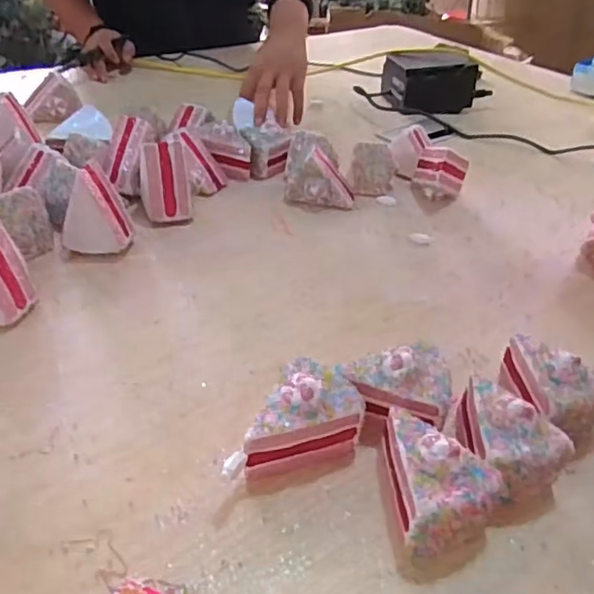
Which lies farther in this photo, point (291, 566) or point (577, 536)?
point (577, 536)

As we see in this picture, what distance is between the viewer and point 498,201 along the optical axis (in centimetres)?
79.7

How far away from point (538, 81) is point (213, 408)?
1.134 meters

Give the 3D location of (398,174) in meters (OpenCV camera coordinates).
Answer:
(0.139, -0.168, 0.814)

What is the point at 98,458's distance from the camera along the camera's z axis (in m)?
0.409

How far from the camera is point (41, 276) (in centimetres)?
57.8

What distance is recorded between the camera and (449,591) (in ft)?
1.178

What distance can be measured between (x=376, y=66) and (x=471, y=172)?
0.443 m

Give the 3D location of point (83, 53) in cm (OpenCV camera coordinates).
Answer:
(-38.1, -43.4, 106.1)

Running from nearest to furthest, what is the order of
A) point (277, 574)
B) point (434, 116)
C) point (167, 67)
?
point (277, 574), point (434, 116), point (167, 67)

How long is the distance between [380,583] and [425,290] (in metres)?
0.324

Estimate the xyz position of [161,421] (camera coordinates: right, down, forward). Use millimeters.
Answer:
(-100, 92, 442)

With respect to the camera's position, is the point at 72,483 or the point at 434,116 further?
the point at 434,116

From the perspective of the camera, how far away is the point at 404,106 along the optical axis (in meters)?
1.048

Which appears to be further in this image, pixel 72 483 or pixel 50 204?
pixel 50 204

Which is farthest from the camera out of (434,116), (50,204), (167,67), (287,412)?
(167,67)

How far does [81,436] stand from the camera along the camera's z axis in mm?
423

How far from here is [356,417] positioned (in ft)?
1.346

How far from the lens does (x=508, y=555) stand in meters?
0.382

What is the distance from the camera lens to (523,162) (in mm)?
920

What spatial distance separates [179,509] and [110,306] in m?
0.230

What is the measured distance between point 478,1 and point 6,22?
1.802 m

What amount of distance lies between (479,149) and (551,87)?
0.449m
